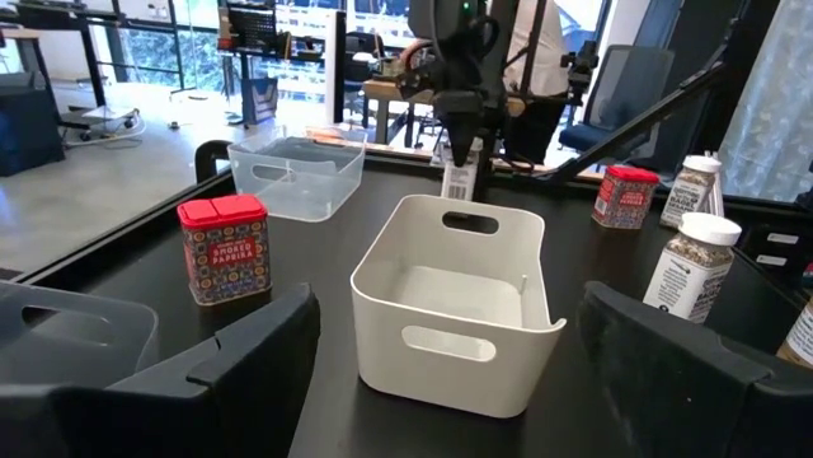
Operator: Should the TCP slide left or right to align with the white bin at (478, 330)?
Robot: right
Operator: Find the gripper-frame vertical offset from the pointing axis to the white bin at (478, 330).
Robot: down by 93 millimetres
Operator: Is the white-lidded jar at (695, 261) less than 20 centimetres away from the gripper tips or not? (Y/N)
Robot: N
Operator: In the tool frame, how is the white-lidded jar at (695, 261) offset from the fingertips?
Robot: right by 248 millimetres, down by 95 millimetres, forward by 243 millimetres
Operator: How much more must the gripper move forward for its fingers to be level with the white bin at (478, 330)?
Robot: approximately 130 millimetres
